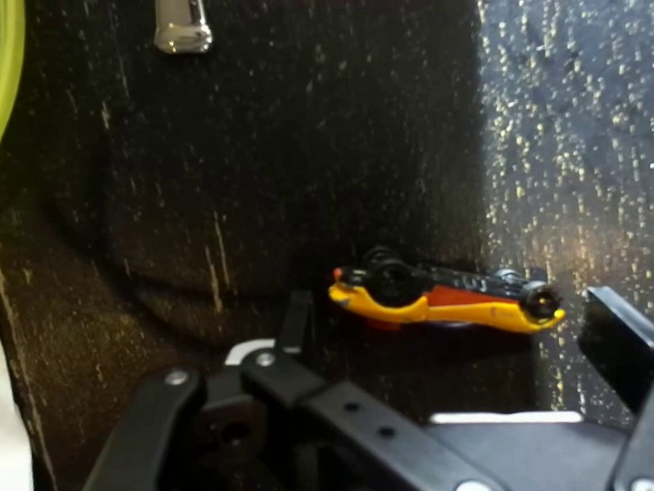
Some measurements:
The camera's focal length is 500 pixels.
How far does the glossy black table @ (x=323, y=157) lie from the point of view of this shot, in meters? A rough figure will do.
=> Roughly 0.17 meters from the viewpoint.
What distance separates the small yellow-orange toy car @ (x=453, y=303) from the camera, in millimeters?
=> That's 146 millimeters.
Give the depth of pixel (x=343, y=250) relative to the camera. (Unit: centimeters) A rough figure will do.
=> Looks like 17 centimeters.
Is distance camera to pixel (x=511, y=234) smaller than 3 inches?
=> no
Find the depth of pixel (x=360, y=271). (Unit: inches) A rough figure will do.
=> 6 inches or so.
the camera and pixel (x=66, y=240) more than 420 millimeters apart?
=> no
